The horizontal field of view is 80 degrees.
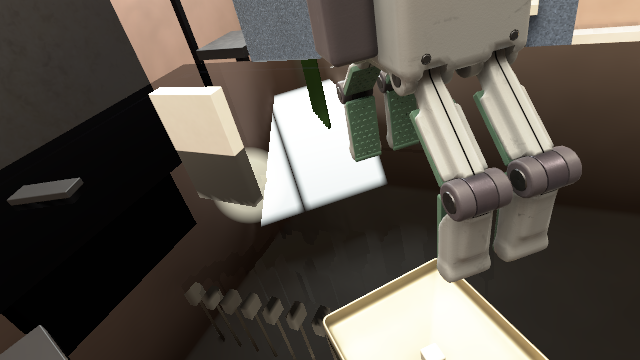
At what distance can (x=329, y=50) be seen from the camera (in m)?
0.16

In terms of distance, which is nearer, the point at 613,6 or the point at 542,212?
the point at 542,212

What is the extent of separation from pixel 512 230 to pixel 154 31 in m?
2.81

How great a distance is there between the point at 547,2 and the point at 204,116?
1.38 meters

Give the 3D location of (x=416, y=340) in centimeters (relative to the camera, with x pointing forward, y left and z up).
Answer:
(44.4, -11.2, -18.7)

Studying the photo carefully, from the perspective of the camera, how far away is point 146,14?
245.2cm

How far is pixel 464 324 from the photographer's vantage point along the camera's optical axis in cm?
44.8

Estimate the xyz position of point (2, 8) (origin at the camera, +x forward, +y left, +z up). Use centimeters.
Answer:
(137.0, 114.1, 61.6)

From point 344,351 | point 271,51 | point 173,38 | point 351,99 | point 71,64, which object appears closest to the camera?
point 351,99

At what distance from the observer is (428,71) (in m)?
0.15

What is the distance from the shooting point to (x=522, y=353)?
407 millimetres

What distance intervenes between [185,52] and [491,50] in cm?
293.7

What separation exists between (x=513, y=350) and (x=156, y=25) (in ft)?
9.04

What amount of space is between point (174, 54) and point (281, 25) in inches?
44.26

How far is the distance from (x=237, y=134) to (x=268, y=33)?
1.26 metres

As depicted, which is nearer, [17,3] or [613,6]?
[17,3]

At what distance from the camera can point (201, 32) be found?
2.87 metres

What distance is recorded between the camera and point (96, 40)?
1.67 meters

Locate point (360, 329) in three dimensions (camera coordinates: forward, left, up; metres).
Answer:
(0.470, -0.050, -0.184)

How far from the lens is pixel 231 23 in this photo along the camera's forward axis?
313.4 cm

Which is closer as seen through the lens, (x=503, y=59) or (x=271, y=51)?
(x=503, y=59)

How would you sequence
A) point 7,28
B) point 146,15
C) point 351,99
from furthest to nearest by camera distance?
point 146,15 > point 7,28 > point 351,99

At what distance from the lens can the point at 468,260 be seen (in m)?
0.17
